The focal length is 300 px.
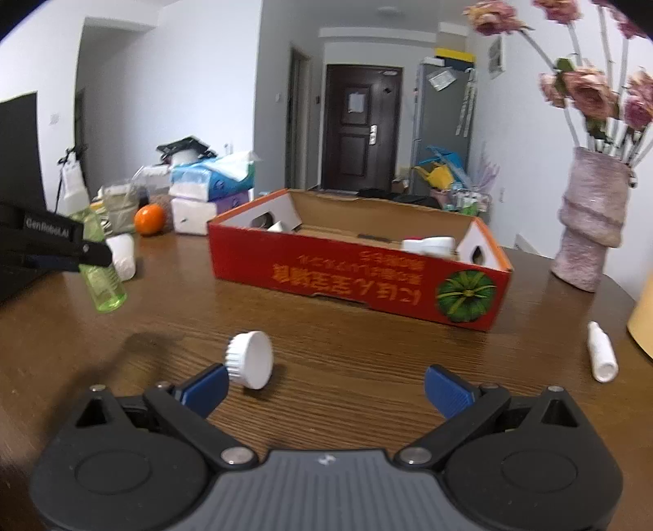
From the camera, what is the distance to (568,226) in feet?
1.29

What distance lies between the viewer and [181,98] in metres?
2.35

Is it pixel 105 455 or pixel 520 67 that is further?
pixel 520 67

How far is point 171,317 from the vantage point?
11.16 inches

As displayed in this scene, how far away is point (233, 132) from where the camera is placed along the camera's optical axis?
8.104ft

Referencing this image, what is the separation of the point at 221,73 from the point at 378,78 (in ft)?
8.50

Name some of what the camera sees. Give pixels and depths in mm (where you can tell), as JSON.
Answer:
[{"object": "white ribbed cap", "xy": [250, 358], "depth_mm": 198}, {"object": "red cardboard box", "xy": [355, 272], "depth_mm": 297}, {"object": "pink vase", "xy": [590, 223]}, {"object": "small white bottle", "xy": [601, 356]}]

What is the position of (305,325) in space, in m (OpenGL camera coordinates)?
(-0.022, -0.029, -0.286)

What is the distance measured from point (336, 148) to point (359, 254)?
15.348 ft

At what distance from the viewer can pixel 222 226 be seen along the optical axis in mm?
316

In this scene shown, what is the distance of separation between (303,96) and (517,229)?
11.286 ft

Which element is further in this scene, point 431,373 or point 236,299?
point 236,299

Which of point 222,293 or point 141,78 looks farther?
point 141,78

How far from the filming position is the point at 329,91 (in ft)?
12.93

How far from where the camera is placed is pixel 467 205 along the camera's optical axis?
170.5 centimetres

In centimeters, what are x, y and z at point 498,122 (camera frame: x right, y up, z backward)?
(116.6, 118.4, -159.1)

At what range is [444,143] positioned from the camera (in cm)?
253.8
